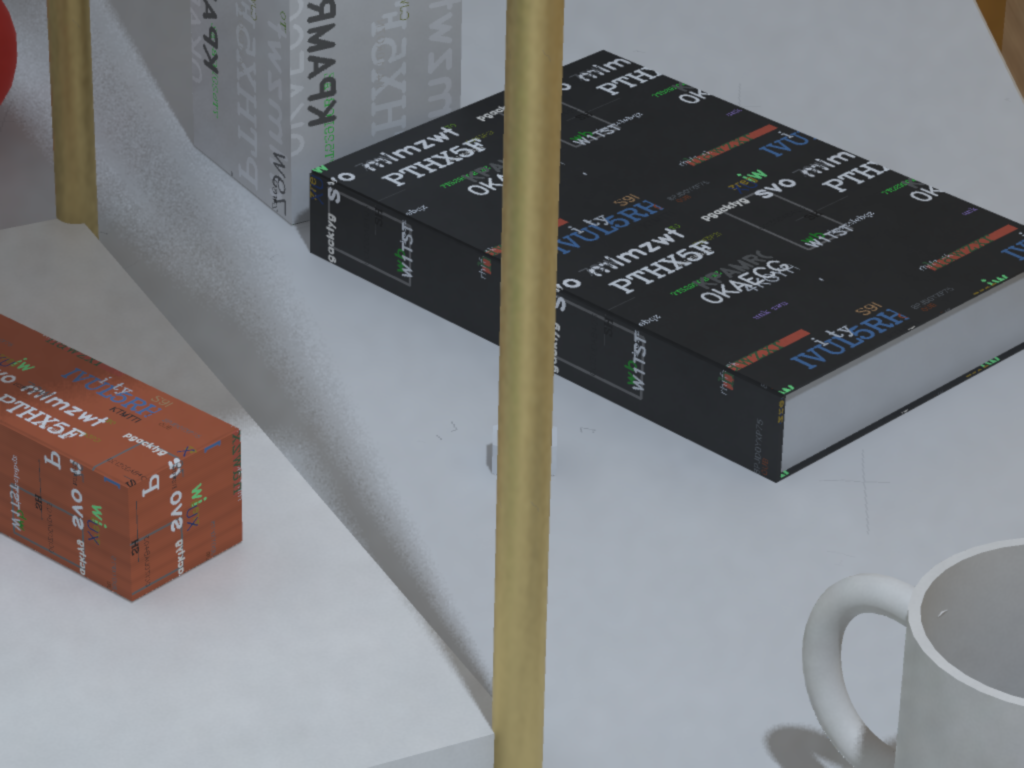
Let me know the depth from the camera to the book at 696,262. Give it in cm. 117.9
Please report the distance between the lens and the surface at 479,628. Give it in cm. 104.9
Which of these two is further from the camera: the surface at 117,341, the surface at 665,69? surface at 665,69
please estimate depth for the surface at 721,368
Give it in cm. 112.2
